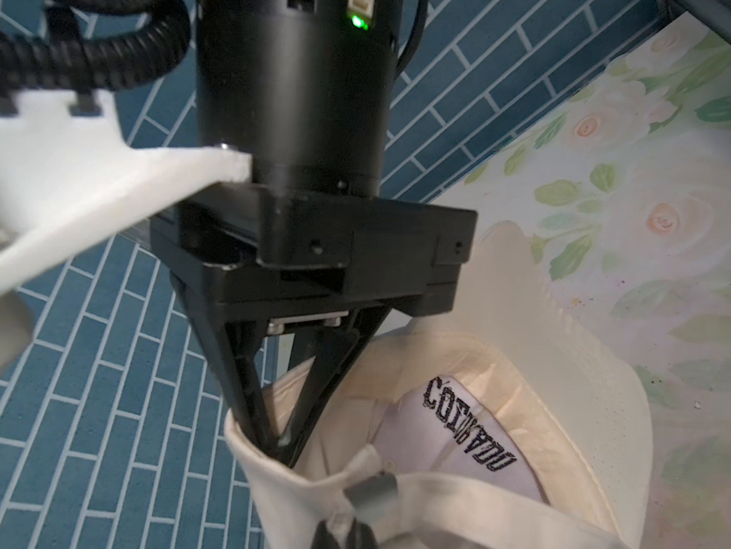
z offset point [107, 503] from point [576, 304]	2.5 inches
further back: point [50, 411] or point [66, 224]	Point [50, 411]
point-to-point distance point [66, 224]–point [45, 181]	0.7 inches
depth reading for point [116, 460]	19.0 inches
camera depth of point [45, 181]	3.1 inches
